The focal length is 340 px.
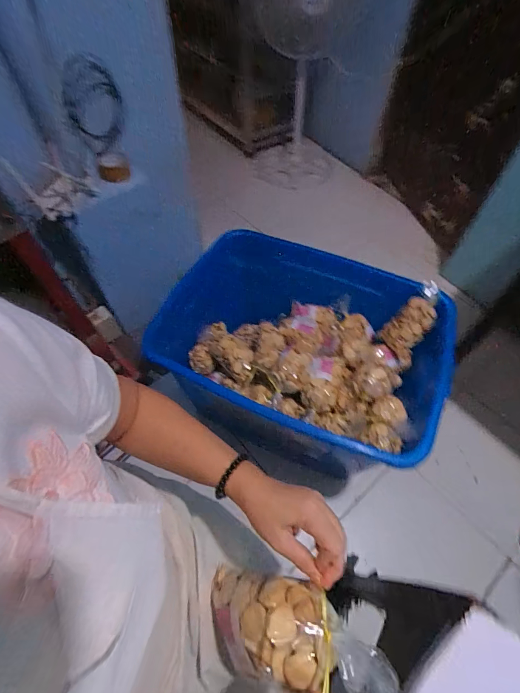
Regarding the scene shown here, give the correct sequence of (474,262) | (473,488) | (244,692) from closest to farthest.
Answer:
(244,692), (473,488), (474,262)

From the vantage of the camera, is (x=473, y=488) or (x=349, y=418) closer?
(x=349, y=418)

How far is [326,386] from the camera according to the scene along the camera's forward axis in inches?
35.30

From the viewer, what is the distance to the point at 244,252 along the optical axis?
1.15 metres

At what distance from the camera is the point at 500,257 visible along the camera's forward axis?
132.5 cm

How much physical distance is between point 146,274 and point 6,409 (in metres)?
1.03

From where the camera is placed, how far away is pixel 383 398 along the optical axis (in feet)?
2.90

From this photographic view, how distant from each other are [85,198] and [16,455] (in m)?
0.93

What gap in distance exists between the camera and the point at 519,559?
1062 mm

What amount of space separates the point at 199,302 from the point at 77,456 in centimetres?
113.7

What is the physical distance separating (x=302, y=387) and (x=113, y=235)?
0.74 meters

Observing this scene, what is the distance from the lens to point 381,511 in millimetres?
1324

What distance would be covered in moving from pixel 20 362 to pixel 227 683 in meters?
0.50

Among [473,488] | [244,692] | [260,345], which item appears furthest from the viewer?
[473,488]

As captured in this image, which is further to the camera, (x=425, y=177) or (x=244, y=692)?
(x=425, y=177)

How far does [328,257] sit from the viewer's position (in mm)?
1067

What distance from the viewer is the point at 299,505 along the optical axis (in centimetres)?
35.2

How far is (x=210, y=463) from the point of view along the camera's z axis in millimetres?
387

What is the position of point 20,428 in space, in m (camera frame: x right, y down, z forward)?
(-0.149, 0.051, 0.210)

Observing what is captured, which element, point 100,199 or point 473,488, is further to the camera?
point 473,488

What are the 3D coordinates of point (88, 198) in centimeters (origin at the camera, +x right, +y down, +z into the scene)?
(-47.5, -40.9, 93.5)

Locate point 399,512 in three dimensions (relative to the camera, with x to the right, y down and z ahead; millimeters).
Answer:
(533, 638, 1297)

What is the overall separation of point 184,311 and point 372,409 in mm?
684
